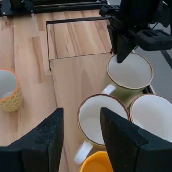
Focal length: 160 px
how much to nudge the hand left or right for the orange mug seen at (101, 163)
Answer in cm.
From here, 5.7cm to the right.
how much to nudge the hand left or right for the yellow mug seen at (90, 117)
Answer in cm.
From here, 2.7cm to the right.
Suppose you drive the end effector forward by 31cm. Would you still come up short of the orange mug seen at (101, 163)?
No
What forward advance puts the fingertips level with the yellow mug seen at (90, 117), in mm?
About 143mm along the axis.
